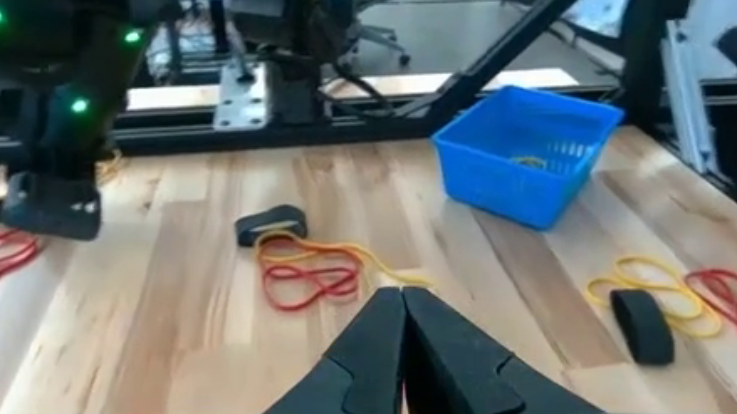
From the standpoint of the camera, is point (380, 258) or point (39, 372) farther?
point (380, 258)

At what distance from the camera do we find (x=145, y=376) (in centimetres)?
30.6

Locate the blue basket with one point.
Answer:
[524,151]

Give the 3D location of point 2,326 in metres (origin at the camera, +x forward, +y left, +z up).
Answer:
(0.336, 0.233, -0.076)

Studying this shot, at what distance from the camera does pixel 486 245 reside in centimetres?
41.3

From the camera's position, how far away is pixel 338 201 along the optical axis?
1.516ft

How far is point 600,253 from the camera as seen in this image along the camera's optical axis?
0.41m

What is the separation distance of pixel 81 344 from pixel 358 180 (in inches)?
10.22

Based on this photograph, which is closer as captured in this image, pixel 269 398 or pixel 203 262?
pixel 269 398

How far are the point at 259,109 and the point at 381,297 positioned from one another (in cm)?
49.7

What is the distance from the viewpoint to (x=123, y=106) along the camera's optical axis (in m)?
0.36

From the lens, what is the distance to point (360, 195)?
0.47m

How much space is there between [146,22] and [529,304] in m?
0.30

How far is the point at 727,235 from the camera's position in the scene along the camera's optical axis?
0.42 m

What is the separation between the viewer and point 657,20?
0.53m

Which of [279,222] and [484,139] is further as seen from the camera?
[484,139]

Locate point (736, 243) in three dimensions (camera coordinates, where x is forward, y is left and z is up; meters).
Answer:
(0.416, -0.280, -0.028)

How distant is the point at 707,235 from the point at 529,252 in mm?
145
